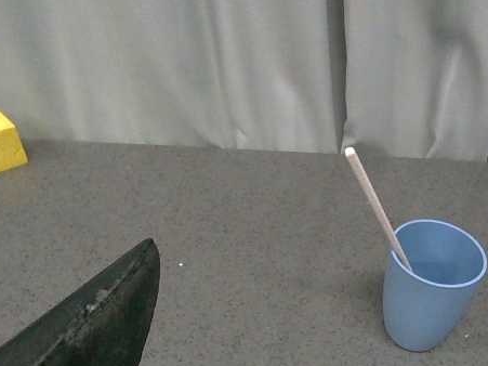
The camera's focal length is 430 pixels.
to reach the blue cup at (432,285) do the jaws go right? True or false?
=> True.
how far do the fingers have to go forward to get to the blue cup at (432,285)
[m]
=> Looks like 0.161 meters.
